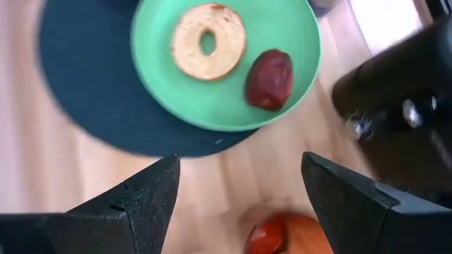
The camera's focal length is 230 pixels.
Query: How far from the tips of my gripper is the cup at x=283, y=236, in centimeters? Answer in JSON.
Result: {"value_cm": 23.4}
